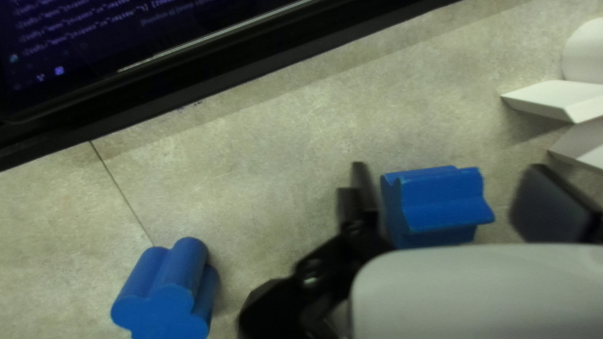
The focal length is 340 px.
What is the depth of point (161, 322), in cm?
15.1
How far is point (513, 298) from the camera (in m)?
0.069
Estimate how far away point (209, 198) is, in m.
0.178
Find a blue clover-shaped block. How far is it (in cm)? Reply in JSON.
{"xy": [164, 303], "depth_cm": 14.7}
